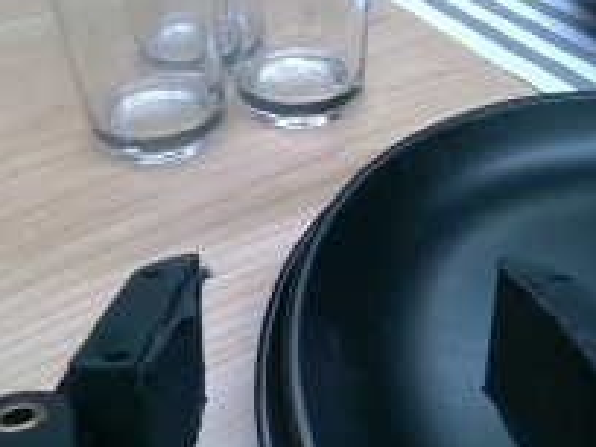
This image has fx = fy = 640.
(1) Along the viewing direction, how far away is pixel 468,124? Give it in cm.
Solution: 20.8
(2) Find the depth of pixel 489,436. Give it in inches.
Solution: 5.9
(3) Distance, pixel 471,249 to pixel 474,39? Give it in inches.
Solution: 7.0
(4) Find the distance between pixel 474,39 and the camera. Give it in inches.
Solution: 13.1
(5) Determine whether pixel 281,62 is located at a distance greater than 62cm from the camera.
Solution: No.
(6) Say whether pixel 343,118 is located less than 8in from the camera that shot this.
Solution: No.
